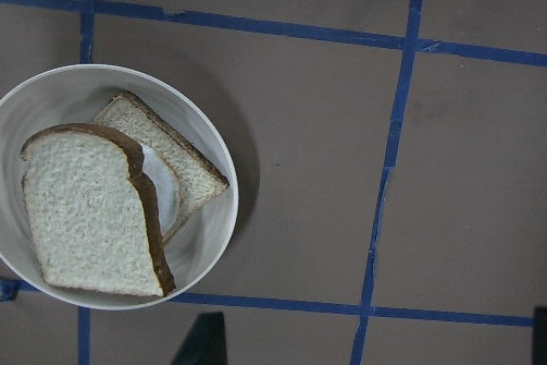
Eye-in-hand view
Query: How far is the plate at (69, 94) beyond where the jaws currently end, along the gripper axis?
Result: About 23 centimetres
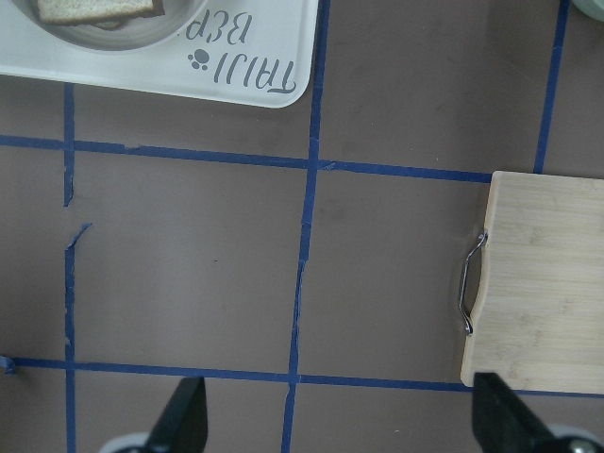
Query: How far is the plate at (142, 32) beyond where the jaws currently end, along the gripper axis?
Result: About 28 centimetres
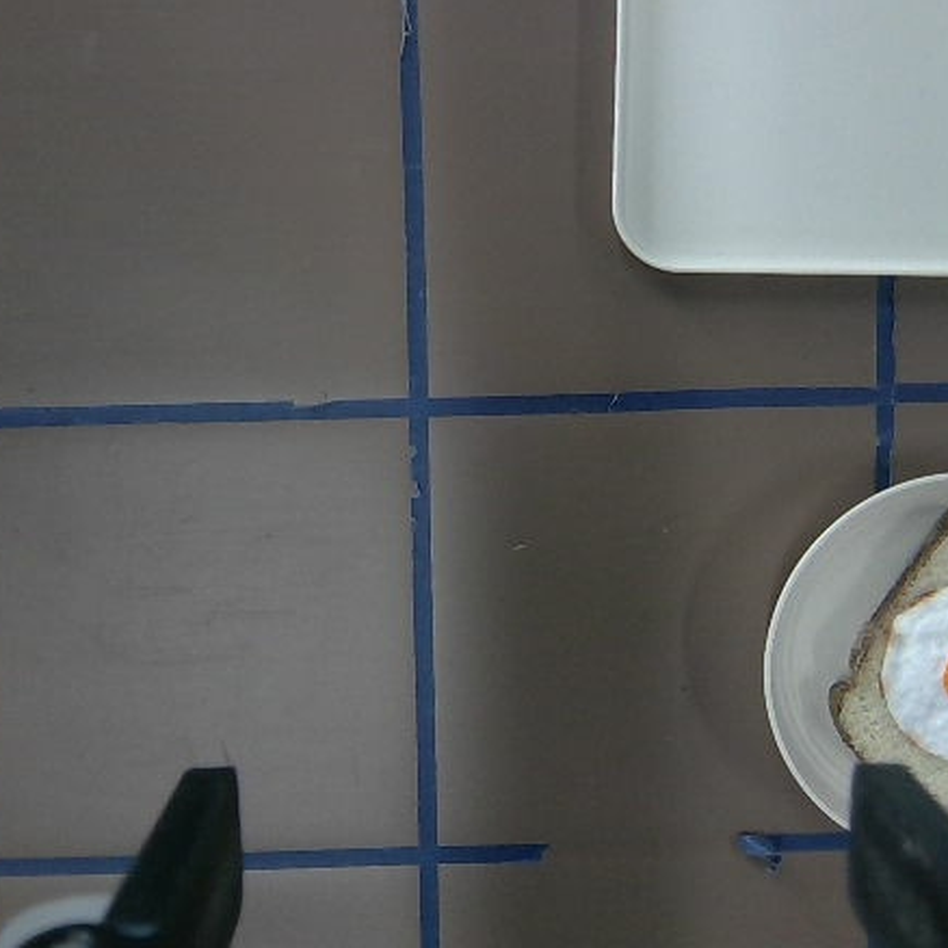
Query: How far is the plate at (845, 574) beyond where the jaws currently end, along the gripper axis?
Result: About 36 centimetres
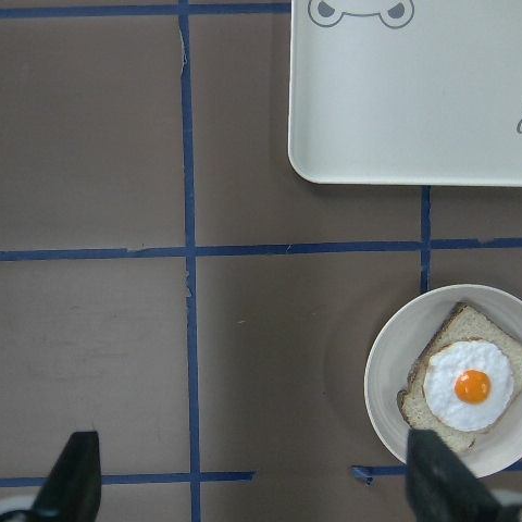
Query: How far is the plate at (410, 328) beyond where the jaws currently end, along the gripper axis?
Result: About 35 centimetres
